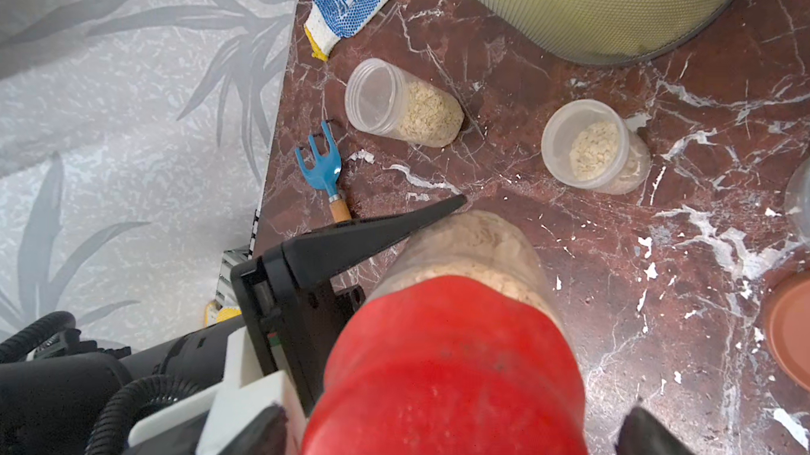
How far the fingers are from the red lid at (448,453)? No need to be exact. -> Approximately 2 centimeters.
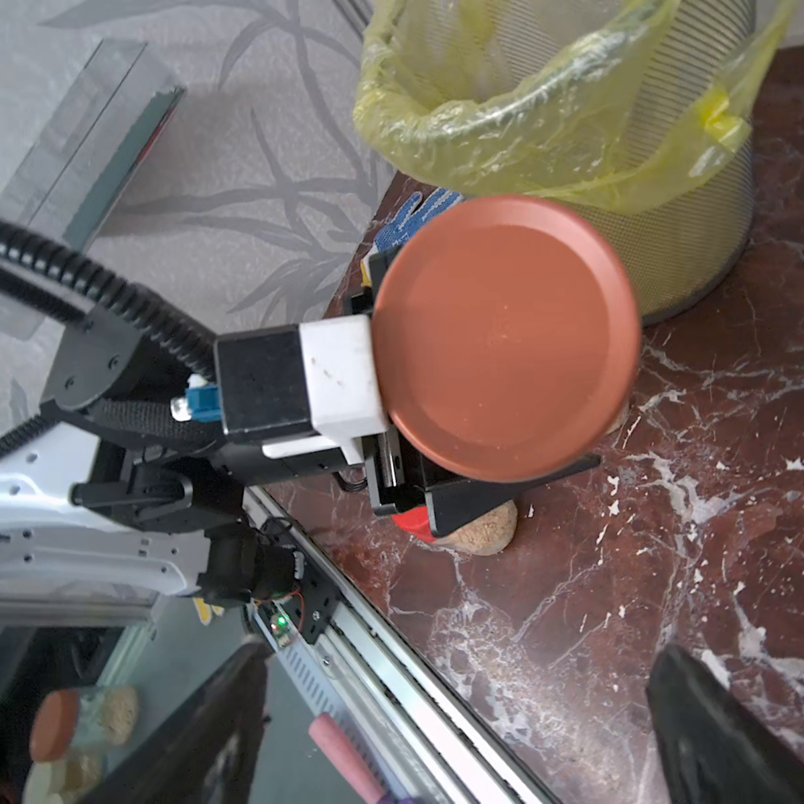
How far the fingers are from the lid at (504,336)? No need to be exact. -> Approximately 8 centimeters.
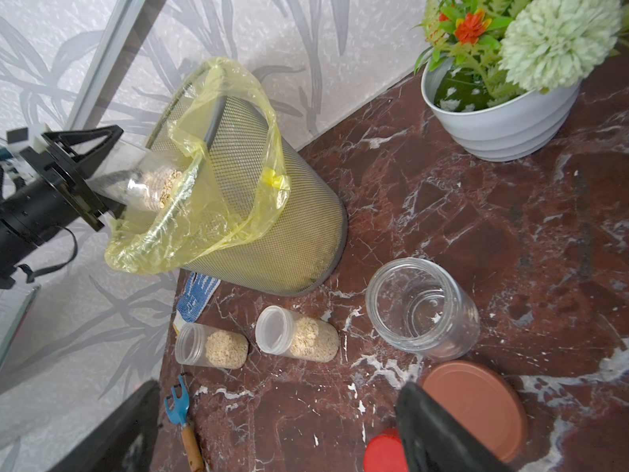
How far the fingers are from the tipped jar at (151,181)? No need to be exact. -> Approximately 29 centimeters.
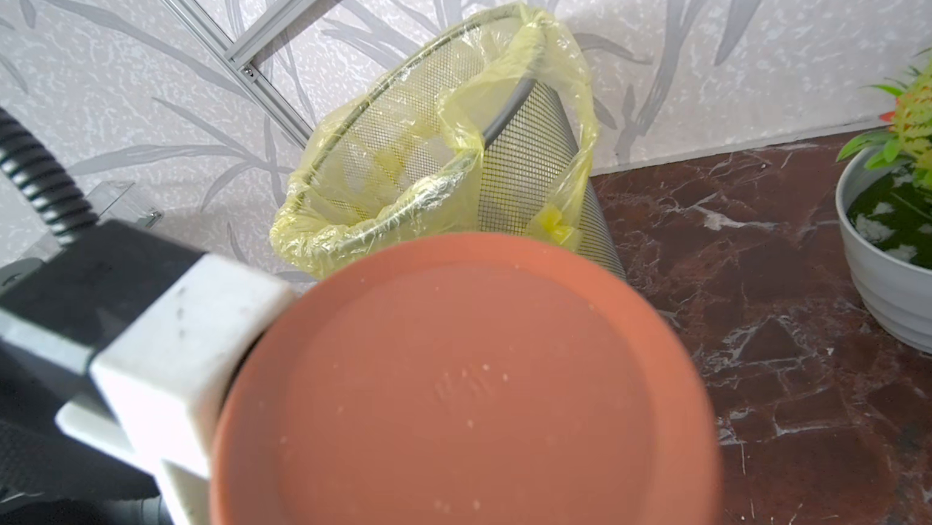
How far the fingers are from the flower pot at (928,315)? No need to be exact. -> Approximately 33 centimeters.
